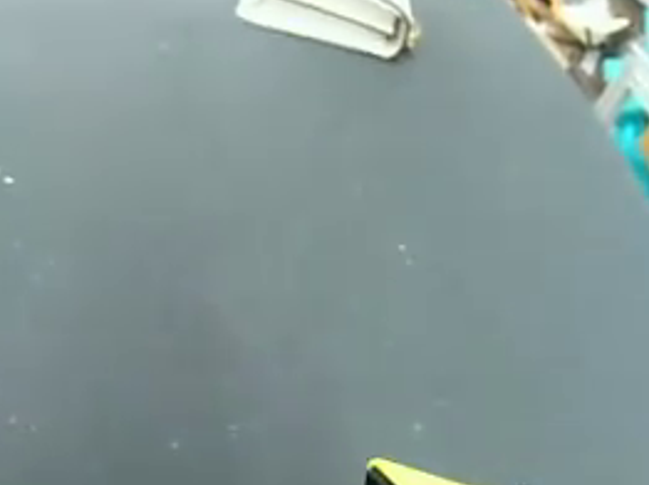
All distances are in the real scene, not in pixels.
Measured point to point, the point at x=21, y=295 and the point at x=360, y=367 are 0.155 metres apart.
Along the camera's viewing axis, the point at x=360, y=367 is 0.233 metres out.
In the real scene, the point at x=251, y=144 and the point at x=149, y=268 are separated by 0.107 metres, point to point.
